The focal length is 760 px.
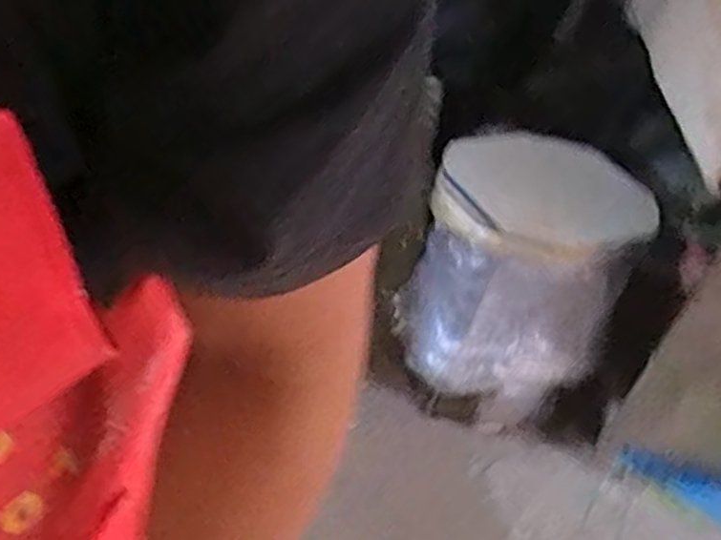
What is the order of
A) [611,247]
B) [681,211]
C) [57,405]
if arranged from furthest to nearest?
[681,211]
[611,247]
[57,405]

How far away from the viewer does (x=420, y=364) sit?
166.7 cm

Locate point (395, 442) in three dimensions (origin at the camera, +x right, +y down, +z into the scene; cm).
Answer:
(7.5, 36.4, 160.1)

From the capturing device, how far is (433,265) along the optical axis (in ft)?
5.16

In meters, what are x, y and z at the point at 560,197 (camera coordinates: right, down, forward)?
(0.366, -0.132, 1.396)

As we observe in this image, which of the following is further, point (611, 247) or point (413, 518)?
point (413, 518)

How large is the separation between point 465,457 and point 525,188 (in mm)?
601

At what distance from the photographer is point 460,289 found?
5.106 feet

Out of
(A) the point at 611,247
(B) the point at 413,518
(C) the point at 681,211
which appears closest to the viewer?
(A) the point at 611,247

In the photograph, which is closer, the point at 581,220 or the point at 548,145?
the point at 581,220

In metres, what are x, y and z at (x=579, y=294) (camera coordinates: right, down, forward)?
(0.418, 0.047, 1.454)

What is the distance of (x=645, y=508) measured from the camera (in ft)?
5.29

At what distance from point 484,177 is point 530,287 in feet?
0.76

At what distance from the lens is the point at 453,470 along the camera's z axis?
1.60 m

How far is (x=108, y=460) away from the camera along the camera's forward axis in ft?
1.22

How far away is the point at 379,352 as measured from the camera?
1719 mm

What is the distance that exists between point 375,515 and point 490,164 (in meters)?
0.72

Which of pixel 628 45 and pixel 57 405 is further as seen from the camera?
pixel 628 45

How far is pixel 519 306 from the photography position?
1.51 metres

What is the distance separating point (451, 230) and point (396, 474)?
1.687ft

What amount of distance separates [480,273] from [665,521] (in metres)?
0.66

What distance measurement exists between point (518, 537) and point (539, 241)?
23.76 inches

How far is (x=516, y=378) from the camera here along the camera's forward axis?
1.60 metres
